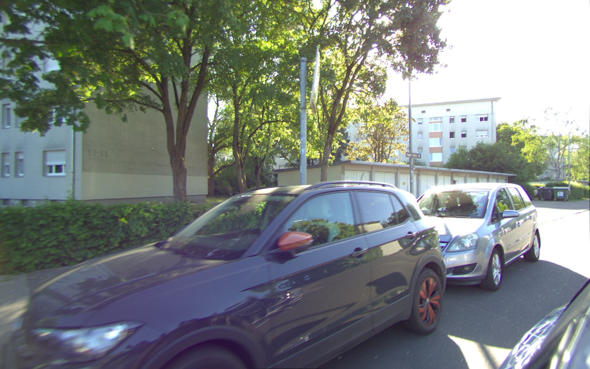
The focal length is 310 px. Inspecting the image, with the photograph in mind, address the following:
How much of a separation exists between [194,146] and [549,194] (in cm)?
3593

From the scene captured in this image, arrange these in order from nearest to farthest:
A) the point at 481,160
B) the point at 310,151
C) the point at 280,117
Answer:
1. the point at 280,117
2. the point at 310,151
3. the point at 481,160

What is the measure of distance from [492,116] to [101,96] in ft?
199

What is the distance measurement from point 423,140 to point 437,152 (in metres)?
6.62

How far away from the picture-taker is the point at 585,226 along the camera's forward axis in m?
11.2

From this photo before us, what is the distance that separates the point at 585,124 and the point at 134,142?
70341 millimetres

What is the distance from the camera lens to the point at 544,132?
55652 mm

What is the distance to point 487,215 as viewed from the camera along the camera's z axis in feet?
15.8

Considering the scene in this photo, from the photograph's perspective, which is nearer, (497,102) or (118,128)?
(118,128)

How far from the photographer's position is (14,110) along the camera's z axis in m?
9.95

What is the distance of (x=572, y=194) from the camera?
32.0 m

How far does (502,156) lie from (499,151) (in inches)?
47.8

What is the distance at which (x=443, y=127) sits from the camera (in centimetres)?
5538

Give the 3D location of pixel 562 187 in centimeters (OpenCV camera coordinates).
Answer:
(2805, 60, 3153)

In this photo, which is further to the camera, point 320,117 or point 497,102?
point 497,102

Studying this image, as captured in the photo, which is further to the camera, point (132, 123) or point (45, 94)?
point (132, 123)

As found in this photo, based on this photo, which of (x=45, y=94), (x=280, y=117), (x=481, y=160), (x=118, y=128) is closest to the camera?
(x=45, y=94)

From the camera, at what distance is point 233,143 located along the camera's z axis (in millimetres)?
17254

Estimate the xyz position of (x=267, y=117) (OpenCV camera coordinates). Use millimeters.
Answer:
(-1354, -3427, 17243)

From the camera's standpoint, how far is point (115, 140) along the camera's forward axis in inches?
668

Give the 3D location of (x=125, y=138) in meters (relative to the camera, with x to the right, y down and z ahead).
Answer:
(-9.55, -2.33, 17.57)

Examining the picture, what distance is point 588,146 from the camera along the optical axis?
4918 cm

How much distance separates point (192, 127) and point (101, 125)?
7.73m
